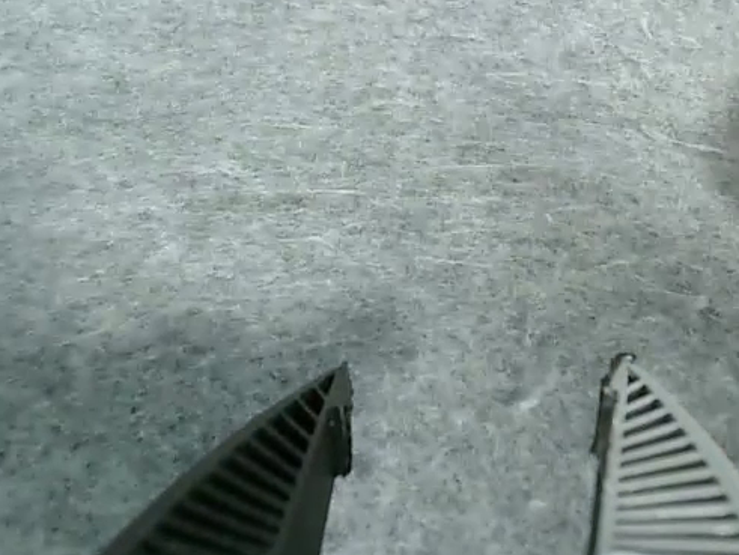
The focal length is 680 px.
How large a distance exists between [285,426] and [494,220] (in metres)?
0.117

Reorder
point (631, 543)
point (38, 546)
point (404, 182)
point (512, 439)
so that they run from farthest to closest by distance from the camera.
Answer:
1. point (404, 182)
2. point (512, 439)
3. point (38, 546)
4. point (631, 543)

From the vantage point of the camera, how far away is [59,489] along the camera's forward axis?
16.2 centimetres

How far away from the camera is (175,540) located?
0.089 metres

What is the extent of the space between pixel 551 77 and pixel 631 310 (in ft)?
0.304

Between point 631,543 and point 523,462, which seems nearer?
point 631,543

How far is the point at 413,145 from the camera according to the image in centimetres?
22.1

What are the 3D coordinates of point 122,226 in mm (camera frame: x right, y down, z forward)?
(-70, -15, 197)

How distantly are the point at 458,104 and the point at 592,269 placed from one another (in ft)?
0.240

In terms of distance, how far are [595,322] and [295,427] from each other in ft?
0.375

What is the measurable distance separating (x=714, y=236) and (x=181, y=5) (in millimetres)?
195

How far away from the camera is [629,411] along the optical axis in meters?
0.110

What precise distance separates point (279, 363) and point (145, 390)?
3.4 centimetres

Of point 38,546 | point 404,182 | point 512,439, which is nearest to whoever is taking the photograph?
point 38,546

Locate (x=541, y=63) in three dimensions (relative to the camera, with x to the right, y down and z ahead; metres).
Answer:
(0.062, -0.077, 0.245)

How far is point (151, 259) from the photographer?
0.632ft

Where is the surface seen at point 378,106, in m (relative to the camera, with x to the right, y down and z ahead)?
(0.003, -0.057, 0.228)

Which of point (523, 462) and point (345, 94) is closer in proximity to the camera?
point (523, 462)

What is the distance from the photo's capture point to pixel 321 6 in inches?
9.72

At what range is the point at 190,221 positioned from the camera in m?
0.199

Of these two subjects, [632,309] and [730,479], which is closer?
[730,479]

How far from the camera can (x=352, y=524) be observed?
164mm

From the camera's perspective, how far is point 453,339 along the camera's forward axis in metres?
0.190
